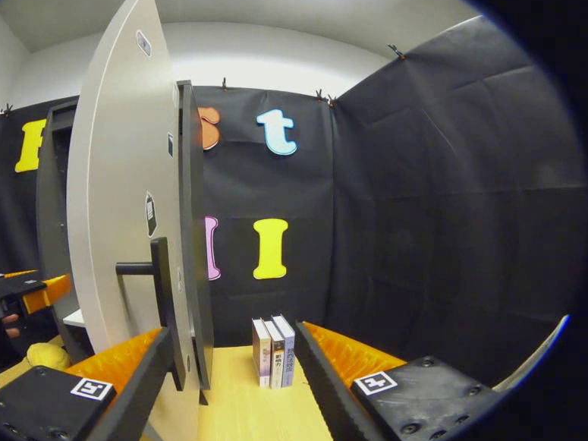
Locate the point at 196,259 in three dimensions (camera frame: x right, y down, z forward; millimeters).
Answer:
(-181, 84, 422)

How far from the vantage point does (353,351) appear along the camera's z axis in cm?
10.5

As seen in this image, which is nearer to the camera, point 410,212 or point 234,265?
point 410,212

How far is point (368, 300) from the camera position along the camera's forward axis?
88.6cm

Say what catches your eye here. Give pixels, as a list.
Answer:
- dark handle (155, 274)
- wooden table (243, 418)

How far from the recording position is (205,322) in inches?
18.20

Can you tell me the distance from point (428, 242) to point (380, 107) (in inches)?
22.94

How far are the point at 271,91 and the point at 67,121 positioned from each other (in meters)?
0.97

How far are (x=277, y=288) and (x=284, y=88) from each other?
1.13 metres

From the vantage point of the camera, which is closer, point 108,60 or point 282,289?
point 108,60

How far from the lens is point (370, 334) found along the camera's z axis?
833 millimetres

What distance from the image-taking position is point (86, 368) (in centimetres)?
5.8

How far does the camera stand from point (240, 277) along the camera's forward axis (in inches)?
38.47

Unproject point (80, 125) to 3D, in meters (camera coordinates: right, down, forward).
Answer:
(-0.113, -0.062, 0.085)

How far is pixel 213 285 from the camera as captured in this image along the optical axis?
0.93 metres

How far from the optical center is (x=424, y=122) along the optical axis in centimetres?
64.0

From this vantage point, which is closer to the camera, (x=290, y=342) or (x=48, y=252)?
(x=48, y=252)

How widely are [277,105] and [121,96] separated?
1080mm
